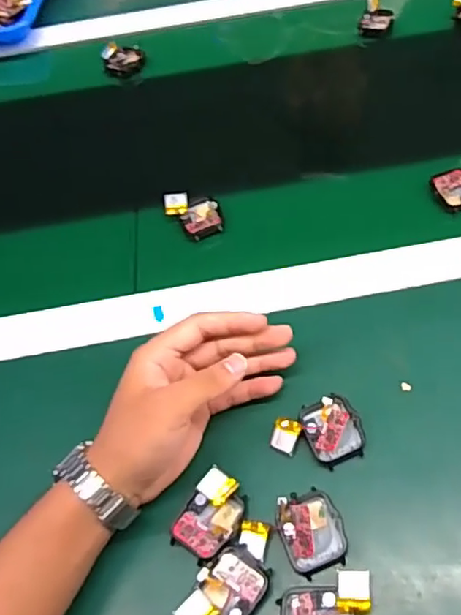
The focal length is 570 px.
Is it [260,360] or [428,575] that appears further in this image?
[260,360]

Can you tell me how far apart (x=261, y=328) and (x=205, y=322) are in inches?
1.44

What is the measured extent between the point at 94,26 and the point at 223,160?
0.495 meters

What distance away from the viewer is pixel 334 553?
0.351 meters

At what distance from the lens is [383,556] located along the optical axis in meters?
0.349

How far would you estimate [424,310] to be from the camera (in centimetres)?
43.0

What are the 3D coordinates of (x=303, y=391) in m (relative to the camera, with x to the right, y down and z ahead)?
(0.054, 0.061, 0.411)

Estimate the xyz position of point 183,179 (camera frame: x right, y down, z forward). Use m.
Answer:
(-0.095, -0.270, 1.222)

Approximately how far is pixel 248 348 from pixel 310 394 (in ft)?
0.191

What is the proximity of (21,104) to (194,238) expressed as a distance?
866 mm

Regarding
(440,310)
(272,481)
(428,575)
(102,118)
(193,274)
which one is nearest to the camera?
(428,575)

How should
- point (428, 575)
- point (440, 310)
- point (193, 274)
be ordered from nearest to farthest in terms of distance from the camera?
point (428, 575) → point (440, 310) → point (193, 274)

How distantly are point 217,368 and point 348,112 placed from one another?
0.906 meters

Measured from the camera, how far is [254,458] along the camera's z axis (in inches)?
15.51

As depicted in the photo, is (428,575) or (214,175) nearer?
(428,575)

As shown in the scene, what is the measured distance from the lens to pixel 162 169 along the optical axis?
3.973 feet

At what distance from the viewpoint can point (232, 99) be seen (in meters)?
1.138

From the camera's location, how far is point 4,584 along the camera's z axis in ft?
1.083

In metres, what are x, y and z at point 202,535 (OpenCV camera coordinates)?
(-0.016, 0.144, 0.370)

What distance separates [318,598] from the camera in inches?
13.28

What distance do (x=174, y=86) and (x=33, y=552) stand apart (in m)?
0.975

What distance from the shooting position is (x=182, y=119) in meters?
1.166

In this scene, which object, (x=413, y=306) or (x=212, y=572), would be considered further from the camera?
(x=413, y=306)
